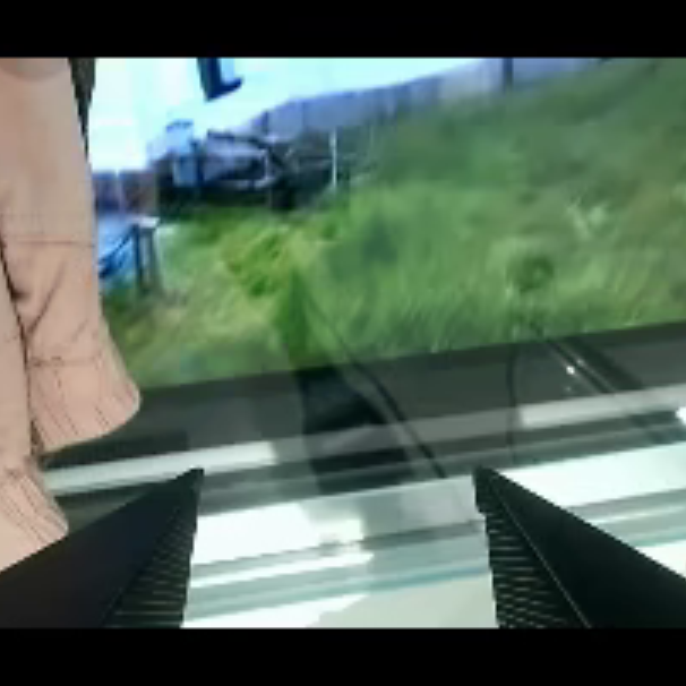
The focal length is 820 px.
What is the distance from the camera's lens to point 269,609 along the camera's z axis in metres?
0.406

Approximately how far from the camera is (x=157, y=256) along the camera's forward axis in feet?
1.131

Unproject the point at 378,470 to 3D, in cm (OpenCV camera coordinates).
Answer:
(1.7, 6.1, 39.1)

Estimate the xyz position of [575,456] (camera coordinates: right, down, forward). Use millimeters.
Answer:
(113, 55, 398)

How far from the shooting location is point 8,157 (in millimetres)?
271

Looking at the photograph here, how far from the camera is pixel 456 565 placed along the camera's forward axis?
16.06 inches

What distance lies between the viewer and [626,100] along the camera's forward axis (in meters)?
0.344

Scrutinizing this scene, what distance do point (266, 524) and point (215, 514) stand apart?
2.5 cm

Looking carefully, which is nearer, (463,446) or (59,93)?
(59,93)

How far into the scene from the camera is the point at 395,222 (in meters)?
0.351

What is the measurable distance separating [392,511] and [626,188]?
18.3 centimetres

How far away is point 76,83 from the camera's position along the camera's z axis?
0.938 feet

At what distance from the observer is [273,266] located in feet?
1.154

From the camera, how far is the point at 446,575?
40.9 cm

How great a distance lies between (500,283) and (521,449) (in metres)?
0.085

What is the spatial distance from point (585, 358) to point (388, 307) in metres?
0.098

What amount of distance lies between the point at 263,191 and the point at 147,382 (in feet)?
0.328

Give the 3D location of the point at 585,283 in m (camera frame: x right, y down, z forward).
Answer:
(0.109, -0.027, 0.370)

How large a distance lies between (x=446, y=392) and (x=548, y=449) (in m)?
0.060
